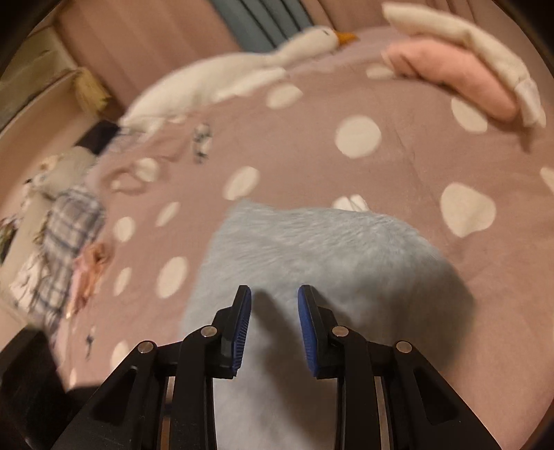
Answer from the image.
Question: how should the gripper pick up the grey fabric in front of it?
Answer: pinch a raised fold and lift gently

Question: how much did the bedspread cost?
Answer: can't tell from a photo

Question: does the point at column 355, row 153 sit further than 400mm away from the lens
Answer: no

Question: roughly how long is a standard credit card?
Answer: about 8.6 cm

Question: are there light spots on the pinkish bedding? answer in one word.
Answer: yes

